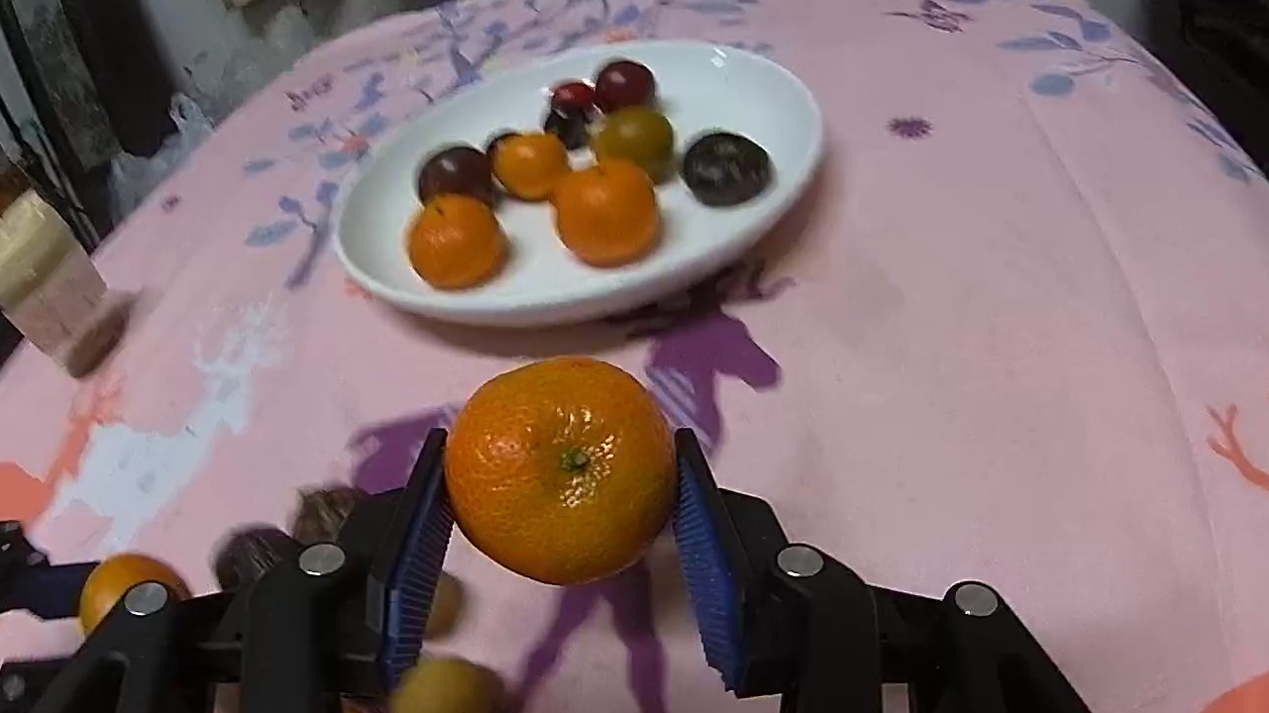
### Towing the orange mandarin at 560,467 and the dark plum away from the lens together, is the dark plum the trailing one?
no

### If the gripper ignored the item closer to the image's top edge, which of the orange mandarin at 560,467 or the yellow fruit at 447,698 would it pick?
the yellow fruit

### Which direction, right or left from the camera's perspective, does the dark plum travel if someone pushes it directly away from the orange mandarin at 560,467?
left

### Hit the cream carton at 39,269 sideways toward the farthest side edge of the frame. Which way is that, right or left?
right

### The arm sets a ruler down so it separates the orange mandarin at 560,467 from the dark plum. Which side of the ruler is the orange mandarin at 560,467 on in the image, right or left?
right

